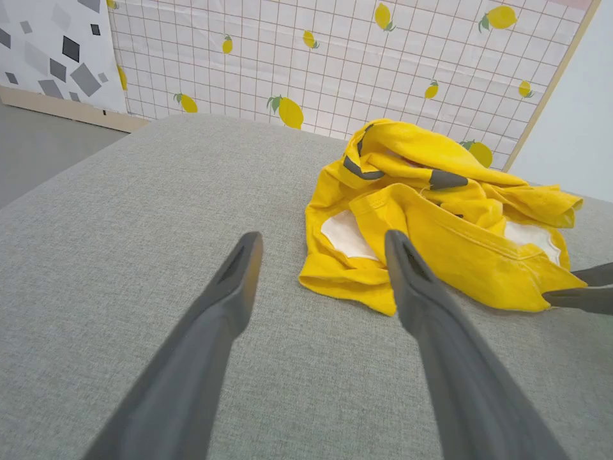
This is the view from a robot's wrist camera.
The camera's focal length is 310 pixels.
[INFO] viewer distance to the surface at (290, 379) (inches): 7.0
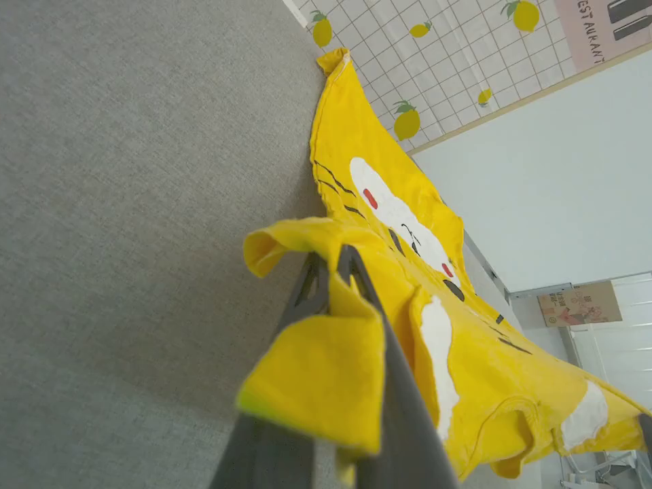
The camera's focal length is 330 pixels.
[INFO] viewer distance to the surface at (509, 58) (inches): 29.3
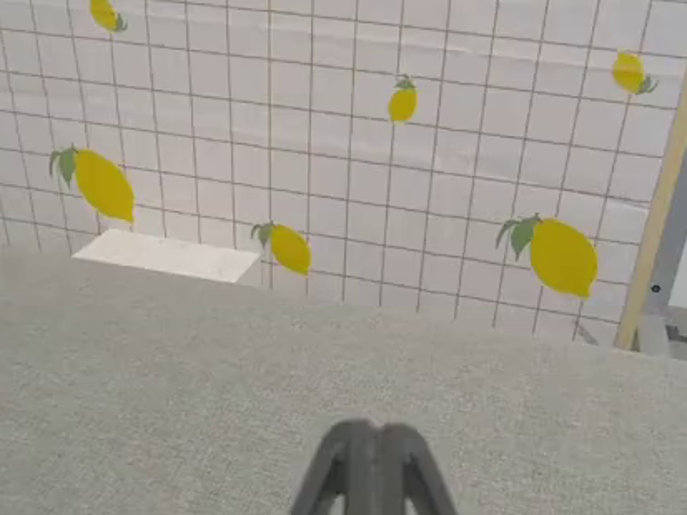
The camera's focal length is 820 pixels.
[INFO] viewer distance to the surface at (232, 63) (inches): 37.9
